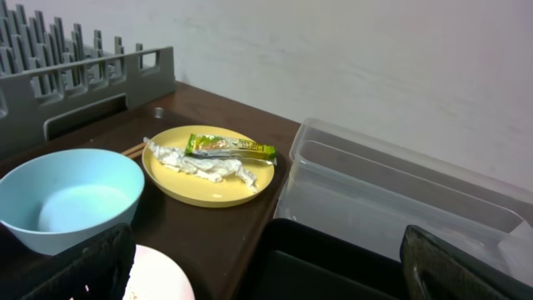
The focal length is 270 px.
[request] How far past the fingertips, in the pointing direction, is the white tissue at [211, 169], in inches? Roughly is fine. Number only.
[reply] 11
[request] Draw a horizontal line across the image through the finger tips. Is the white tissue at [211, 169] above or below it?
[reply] above
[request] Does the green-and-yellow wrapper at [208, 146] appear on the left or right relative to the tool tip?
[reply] left
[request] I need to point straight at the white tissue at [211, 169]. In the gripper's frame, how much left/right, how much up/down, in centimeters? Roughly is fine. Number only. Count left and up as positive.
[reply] (8, -12)
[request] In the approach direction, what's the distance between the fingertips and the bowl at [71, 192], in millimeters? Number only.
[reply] 167
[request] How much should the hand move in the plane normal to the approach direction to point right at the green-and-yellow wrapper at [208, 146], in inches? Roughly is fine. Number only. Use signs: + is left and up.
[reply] (3, -3)
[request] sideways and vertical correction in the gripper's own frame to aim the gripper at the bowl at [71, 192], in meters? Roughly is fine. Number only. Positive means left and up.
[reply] (0.21, -0.09)
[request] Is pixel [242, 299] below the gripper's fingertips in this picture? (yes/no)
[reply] yes
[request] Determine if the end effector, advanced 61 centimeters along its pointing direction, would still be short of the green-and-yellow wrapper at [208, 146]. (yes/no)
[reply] no
